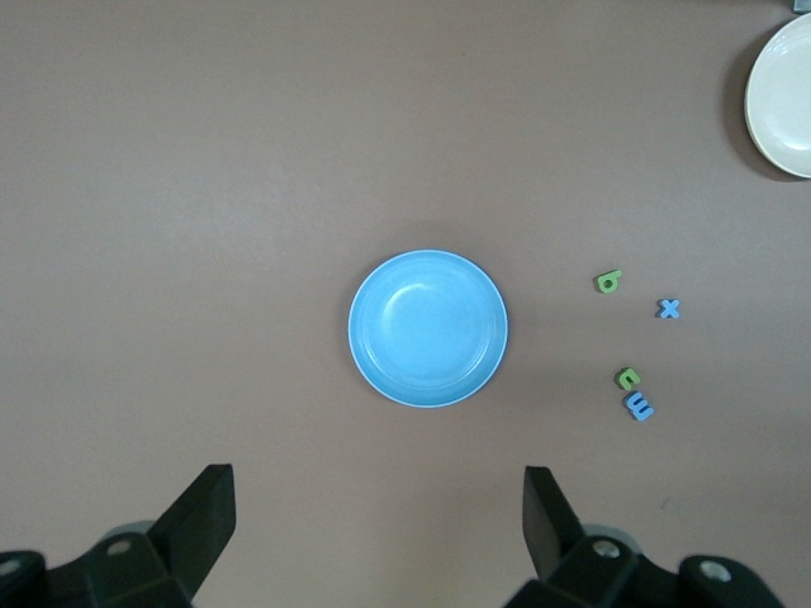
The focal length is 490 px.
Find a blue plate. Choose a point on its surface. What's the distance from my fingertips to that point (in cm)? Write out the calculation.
Where the fingertips would meet: pixel (378, 495), depth ≈ 16.4 cm
Blue plate: pixel (428, 313), depth ≈ 63.4 cm
Forward = object depth − fingertip depth = 63.4 − 16.4 = 47.0 cm
Right of the fingertips ≈ 3.5 cm
Down from the fingertips ≈ -5.7 cm
Straight-line distance = √(forward² + right² + down²) = √(47.0² + 3.5² + (-5.7)²) = 47.5 cm
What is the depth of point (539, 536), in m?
0.133
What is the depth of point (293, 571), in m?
0.672
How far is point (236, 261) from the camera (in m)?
0.627
